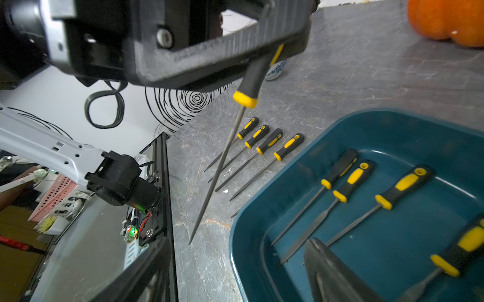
Laterally, the teal storage box at <379, 130> lies away from the gripper tips by 177mm right.
The approach-axis offset between the TCP and the teal storage box at <379, 130> is 138mm.
